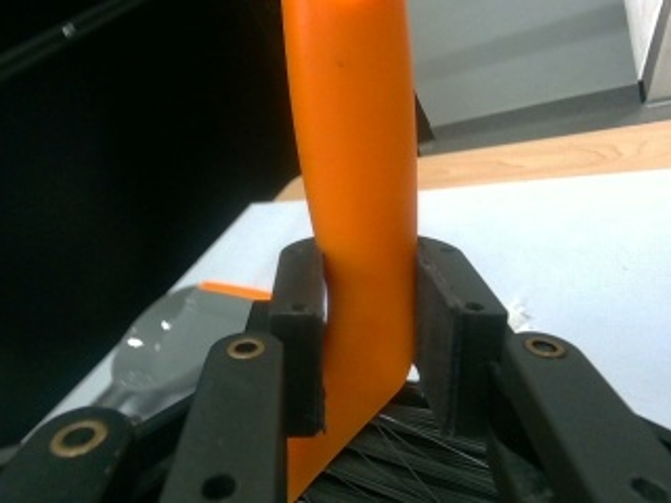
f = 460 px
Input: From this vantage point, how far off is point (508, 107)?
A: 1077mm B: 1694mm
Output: B
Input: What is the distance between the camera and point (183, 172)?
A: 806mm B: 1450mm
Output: A
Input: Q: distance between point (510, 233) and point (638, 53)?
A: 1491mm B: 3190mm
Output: A
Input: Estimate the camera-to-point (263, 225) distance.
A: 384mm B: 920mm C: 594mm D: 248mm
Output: C
